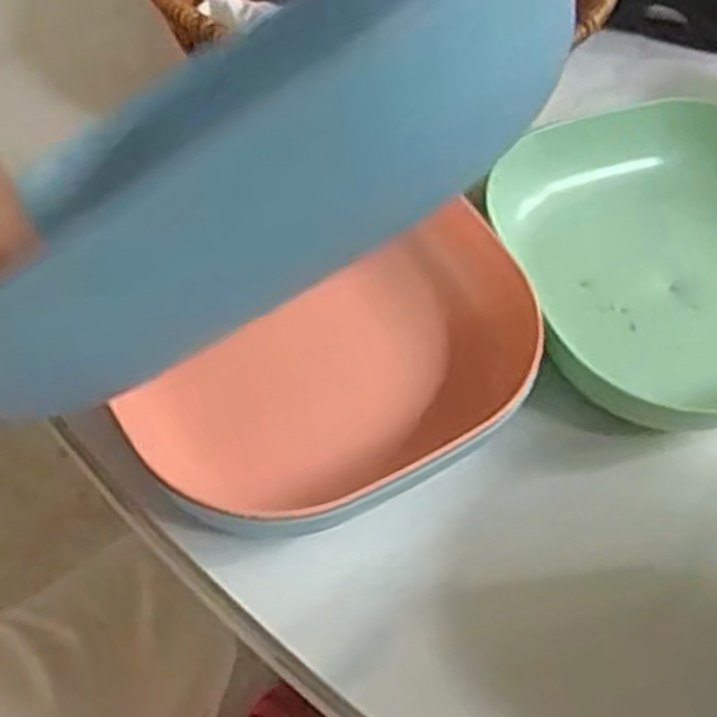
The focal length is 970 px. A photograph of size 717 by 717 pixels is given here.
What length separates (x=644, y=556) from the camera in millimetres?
313

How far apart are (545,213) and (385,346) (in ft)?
0.331

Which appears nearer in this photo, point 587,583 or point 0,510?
point 587,583

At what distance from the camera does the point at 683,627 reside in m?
0.302

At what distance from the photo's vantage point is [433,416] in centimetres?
33.4

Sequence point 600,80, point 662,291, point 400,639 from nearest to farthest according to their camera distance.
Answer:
1. point 400,639
2. point 662,291
3. point 600,80

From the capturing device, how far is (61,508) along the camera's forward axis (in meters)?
1.092

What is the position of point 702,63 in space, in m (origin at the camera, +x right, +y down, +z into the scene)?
(0.167, -0.143, 0.471)

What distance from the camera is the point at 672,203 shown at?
393 millimetres

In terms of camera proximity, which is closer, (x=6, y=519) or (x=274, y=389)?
(x=274, y=389)

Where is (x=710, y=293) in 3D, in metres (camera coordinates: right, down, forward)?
(0.137, -0.025, 0.375)

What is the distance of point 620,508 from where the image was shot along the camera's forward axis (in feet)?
1.063

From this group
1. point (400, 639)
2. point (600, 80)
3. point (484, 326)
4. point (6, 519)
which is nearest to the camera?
point (400, 639)

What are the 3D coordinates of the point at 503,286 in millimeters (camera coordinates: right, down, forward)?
(51, -25, 338)

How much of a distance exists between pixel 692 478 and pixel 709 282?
0.287ft

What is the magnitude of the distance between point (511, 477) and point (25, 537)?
887mm

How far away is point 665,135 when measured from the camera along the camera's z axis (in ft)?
1.301

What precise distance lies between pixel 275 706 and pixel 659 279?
747 millimetres

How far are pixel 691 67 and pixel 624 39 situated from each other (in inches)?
1.40

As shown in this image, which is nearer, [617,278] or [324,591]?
[324,591]

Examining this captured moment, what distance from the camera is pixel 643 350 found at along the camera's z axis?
363mm

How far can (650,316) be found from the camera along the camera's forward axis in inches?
14.55

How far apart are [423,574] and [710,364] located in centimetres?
14.1
